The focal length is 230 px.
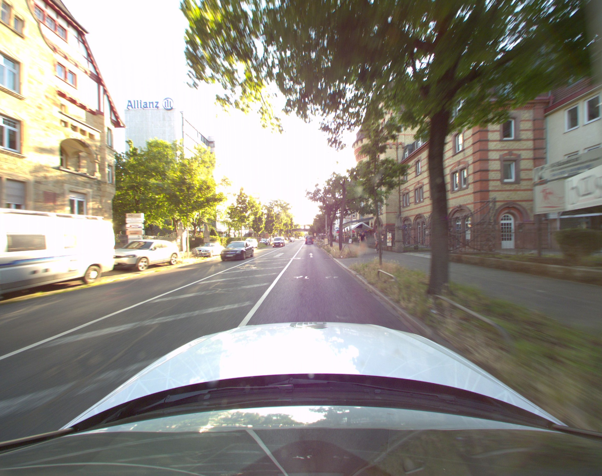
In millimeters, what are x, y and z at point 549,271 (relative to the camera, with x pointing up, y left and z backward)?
(-978, -6974, -6427)

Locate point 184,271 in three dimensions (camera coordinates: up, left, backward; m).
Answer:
(-1.72, 6.11, -11.42)

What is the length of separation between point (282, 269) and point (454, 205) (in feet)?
56.9

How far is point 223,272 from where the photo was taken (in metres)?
10.3

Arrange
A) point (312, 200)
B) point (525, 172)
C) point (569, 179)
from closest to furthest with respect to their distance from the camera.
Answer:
point (569, 179)
point (525, 172)
point (312, 200)

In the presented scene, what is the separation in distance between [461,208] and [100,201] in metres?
30.0

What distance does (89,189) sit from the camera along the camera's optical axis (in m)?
17.7

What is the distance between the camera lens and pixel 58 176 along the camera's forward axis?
1548cm

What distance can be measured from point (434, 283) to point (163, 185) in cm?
1775

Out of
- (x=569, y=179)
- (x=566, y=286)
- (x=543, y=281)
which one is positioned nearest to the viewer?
(x=566, y=286)

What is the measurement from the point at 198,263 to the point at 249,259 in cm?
337

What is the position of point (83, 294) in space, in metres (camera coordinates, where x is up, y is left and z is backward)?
(-1.65, 6.41, -6.52)

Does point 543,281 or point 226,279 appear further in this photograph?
point 226,279

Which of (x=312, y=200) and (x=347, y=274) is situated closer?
(x=347, y=274)

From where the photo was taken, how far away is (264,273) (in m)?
9.71

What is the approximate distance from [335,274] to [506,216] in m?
18.6

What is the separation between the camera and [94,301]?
5.67 meters

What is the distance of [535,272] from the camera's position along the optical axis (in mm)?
6807

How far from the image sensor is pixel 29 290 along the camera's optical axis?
144 inches

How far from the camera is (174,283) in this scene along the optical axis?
26.1 feet

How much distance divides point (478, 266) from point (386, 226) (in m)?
22.8

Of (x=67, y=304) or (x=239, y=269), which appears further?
(x=239, y=269)

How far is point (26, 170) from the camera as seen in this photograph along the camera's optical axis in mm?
13762
